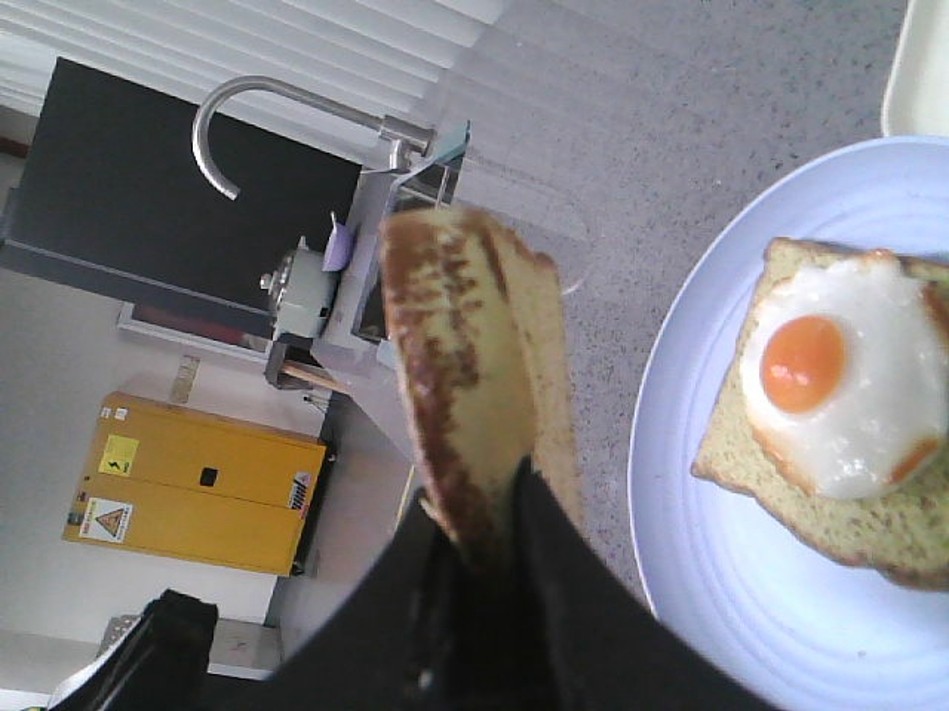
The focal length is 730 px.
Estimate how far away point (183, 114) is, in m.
1.918
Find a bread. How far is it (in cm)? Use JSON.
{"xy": [472, 299], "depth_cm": 10.5}
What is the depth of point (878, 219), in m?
0.296
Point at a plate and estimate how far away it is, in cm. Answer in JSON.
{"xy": [816, 633], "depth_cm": 28.0}
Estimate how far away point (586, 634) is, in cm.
7.2
